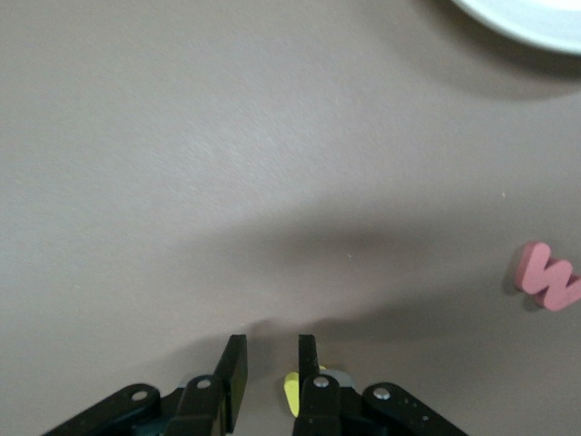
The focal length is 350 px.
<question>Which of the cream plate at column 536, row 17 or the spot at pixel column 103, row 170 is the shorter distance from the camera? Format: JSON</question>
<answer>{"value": "cream plate at column 536, row 17"}</answer>
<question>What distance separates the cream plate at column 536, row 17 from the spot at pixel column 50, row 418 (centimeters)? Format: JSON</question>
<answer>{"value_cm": 31.3}</answer>
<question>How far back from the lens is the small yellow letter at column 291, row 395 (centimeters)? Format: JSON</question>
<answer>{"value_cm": 17.7}</answer>
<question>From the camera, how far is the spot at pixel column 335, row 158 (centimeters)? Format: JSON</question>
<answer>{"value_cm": 17.5}</answer>
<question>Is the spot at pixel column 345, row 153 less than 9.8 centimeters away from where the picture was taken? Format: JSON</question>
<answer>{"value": false}</answer>
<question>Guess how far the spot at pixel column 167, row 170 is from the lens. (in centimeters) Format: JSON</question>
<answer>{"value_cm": 17.9}</answer>
